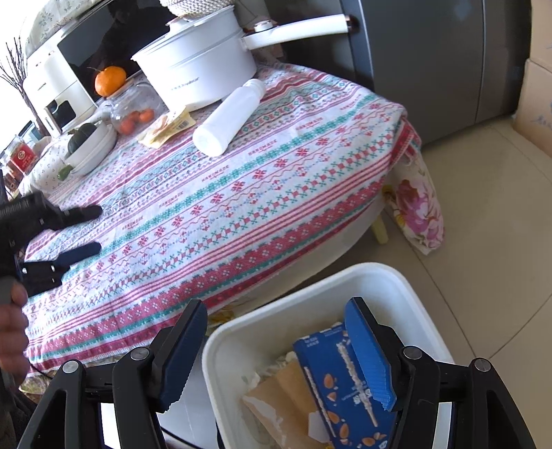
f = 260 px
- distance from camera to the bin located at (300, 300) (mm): 250
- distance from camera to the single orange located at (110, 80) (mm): 423
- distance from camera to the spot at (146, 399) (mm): 45
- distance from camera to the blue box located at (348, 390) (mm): 242
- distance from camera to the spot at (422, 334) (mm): 202
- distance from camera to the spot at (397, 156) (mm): 278
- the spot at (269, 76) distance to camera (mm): 457
